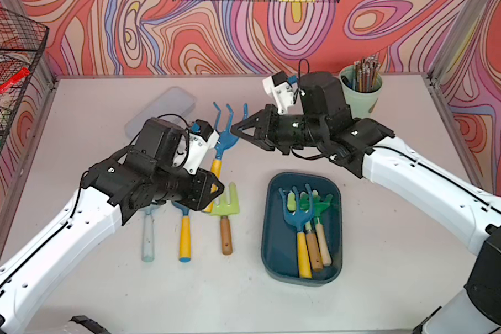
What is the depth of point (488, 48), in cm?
104.2
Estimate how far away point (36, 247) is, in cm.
45.9
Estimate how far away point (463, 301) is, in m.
0.53
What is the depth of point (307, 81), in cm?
64.3
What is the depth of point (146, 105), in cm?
114.6
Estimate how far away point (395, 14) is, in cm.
111.4
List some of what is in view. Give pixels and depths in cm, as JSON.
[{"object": "teal storage box", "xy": [279, 250], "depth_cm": 86.9}, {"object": "blue tool yellow handle", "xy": [299, 218], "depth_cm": 92.6}, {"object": "pencils in cup", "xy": [366, 69], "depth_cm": 99.5}]
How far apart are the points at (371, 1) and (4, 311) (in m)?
1.03
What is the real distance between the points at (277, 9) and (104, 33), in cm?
49.3
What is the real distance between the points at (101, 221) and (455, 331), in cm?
52.6
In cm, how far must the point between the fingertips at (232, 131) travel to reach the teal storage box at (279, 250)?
29.2
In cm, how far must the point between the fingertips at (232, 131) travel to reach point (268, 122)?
11.1
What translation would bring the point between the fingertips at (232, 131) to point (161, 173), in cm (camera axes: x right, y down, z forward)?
-11.5, 6.0, -14.4
